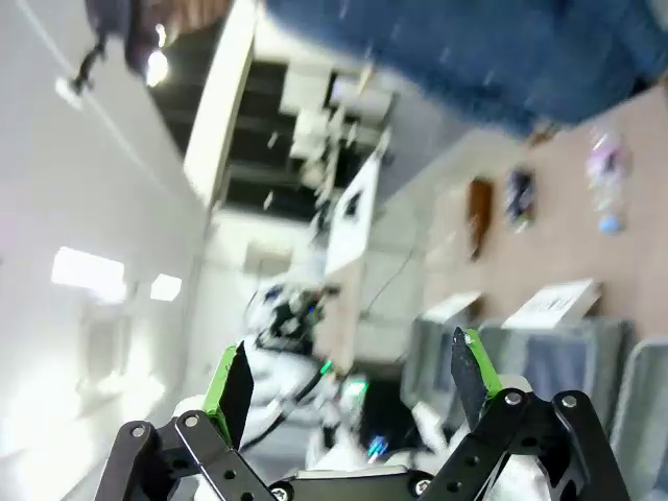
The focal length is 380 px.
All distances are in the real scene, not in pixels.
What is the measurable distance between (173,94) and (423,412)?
170.09 inches

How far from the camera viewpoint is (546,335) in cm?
55.0

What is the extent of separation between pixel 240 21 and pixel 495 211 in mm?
4382

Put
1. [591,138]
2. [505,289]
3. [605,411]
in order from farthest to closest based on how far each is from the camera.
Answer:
[505,289]
[591,138]
[605,411]

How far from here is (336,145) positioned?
3.844 m

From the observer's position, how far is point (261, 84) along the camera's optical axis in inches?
174.14

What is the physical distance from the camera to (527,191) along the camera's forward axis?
66.4cm

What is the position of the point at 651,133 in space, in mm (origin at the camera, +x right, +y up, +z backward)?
(436, 174, -376)

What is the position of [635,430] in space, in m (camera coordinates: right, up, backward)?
(0.334, -0.194, -0.300)

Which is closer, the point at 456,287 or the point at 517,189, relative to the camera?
the point at 517,189

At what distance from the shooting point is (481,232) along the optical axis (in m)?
0.830

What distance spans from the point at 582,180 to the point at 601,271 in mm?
159

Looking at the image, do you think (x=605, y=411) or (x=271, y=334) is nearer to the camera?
(x=605, y=411)

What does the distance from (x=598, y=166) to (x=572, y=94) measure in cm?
12.7

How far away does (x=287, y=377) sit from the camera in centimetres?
89.1

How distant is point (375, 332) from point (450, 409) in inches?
85.93

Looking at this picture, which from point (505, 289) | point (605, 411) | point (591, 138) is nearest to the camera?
point (605, 411)

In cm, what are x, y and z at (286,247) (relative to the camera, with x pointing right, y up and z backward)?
(-63.0, 12.4, -451.7)

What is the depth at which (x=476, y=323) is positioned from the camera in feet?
2.579

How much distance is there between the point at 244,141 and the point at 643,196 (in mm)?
4511

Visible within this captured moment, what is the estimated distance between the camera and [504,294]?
71.0 cm

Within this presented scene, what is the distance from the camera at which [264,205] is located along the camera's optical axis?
176.40 inches

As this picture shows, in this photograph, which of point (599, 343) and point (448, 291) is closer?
point (599, 343)
